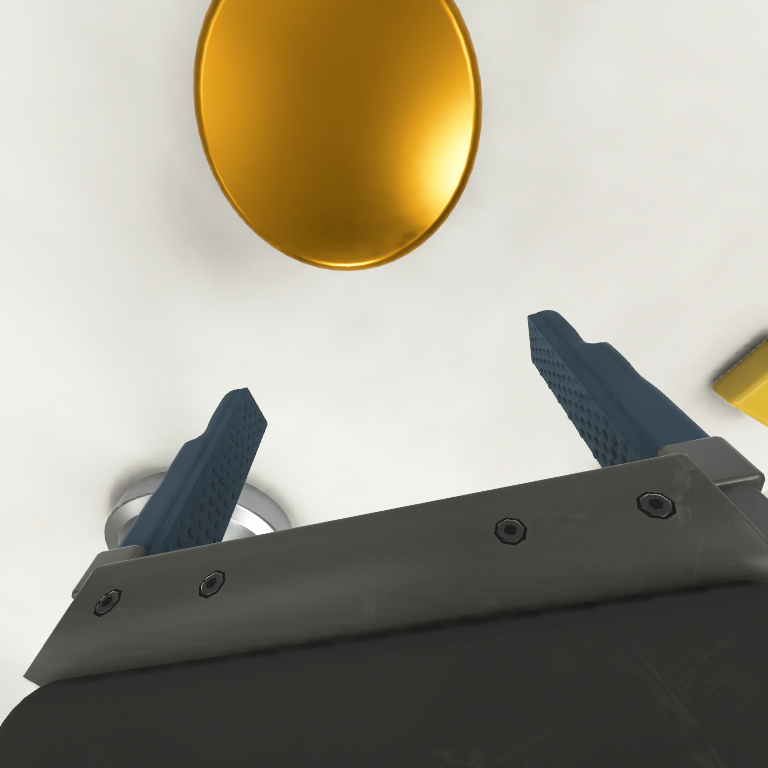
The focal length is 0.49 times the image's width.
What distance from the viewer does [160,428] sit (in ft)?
0.933

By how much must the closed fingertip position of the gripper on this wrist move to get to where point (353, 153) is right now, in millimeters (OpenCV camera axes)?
(-10, -64, -38)

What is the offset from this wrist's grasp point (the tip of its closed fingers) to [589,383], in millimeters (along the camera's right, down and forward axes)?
(52, 4, -53)

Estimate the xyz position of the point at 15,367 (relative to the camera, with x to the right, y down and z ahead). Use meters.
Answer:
(-0.242, -0.011, 0.256)

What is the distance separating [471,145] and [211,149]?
0.252ft

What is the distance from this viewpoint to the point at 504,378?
263 mm

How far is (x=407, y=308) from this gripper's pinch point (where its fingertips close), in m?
0.092

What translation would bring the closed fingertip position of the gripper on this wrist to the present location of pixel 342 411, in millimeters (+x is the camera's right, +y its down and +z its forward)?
(-30, 24, 123)

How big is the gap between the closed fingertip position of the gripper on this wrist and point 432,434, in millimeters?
145

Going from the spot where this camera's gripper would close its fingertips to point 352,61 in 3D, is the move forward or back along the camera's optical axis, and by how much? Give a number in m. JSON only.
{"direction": "back", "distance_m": 0.050}

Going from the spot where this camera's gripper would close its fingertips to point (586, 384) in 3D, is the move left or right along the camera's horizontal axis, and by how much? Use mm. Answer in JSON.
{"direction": "right", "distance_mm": 52}

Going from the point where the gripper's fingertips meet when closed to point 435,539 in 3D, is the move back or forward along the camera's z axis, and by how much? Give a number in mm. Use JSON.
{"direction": "back", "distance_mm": 93}

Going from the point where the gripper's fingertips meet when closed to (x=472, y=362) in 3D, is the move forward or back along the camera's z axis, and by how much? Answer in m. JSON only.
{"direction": "forward", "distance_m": 0.102}

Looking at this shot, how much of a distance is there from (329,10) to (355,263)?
64mm

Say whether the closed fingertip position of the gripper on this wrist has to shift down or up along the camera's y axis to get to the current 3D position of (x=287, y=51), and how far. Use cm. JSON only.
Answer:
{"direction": "up", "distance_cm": 8.4}

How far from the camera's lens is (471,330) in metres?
0.244

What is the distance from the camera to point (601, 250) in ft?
0.715

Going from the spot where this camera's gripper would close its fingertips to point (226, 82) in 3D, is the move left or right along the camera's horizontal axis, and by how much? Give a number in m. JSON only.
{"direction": "left", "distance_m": 0.044}

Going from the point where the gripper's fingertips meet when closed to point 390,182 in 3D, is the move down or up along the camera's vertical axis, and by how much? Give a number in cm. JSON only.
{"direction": "up", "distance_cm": 5.8}

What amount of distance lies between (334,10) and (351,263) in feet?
0.209
